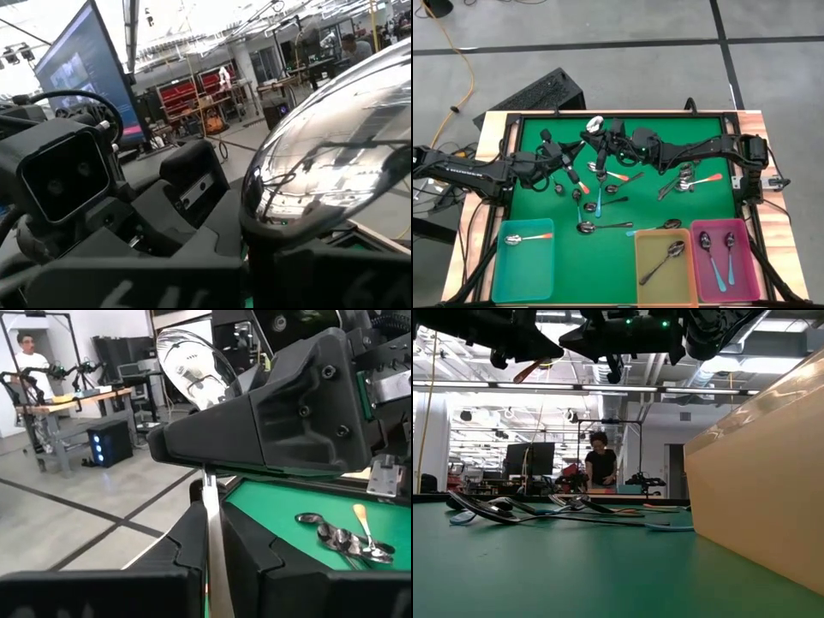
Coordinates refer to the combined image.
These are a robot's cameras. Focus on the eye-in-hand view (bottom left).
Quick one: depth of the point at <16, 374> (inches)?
Close to 116.9in.
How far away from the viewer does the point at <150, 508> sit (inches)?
That's 89.6in.
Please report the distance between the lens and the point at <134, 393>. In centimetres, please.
It's roughly 462.9cm from the lens.
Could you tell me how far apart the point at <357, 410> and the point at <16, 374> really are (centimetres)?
About 373.0cm.
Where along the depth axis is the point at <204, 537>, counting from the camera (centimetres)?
That's 7.5cm.
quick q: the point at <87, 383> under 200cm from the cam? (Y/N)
N
